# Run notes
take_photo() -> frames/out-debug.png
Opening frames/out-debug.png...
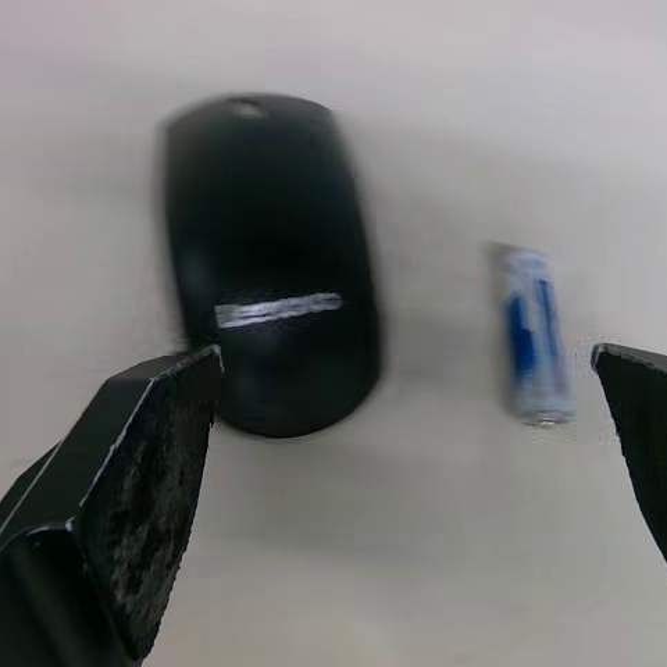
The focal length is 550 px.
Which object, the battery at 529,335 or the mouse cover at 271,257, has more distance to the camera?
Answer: The battery.
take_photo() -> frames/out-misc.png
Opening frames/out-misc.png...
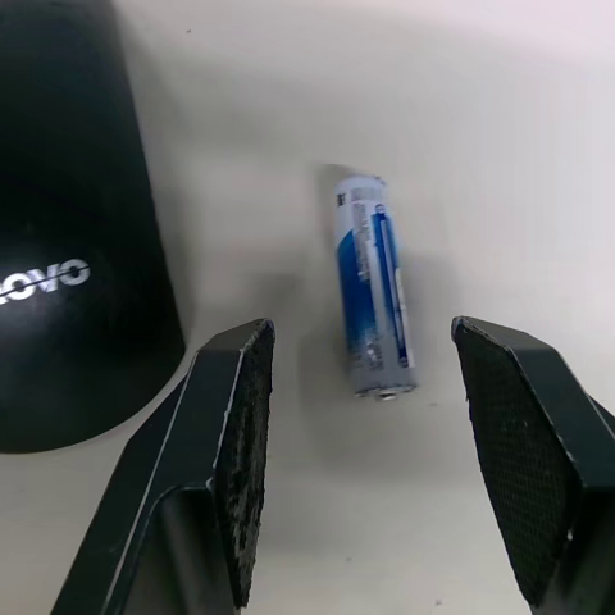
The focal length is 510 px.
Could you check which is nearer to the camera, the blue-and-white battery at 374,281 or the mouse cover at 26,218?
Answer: The mouse cover.
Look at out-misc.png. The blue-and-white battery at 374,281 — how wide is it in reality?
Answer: About 1.4 centimeters.
